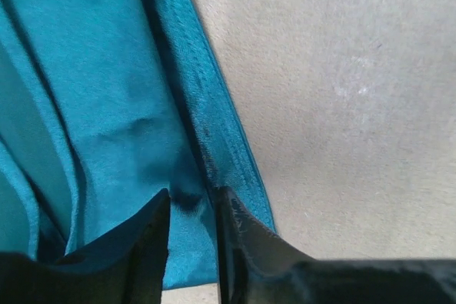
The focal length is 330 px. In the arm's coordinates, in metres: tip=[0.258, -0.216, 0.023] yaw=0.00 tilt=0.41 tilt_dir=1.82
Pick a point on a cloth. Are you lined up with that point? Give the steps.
Cloth: pixel (58, 109)
Going straight down, the gripper lands at: (199, 184)
Error right in the image ≈ -0.060 m
Error up in the image ≈ 0.036 m
Image right, in the arm's axes = (cos(yaw), sin(yaw)) = (cos(0.00), sin(0.00)) = (1.000, 0.000)
Image up, in the arm's axes = (-sin(yaw), cos(yaw)) = (0.000, 1.000)
Move = error right * image right + error up * image up = -0.060 * (1.000, 0.000) + 0.036 * (0.000, 1.000) = (-0.060, 0.036) m
Goal = tip + move = (0.258, -0.216) + (-0.060, 0.036) = (0.198, -0.180) m
Length of the move = sqrt((-0.060)^2 + 0.036^2) = 0.070 m
Lined up (within 0.02 m)? 0.070 >= 0.02, so no
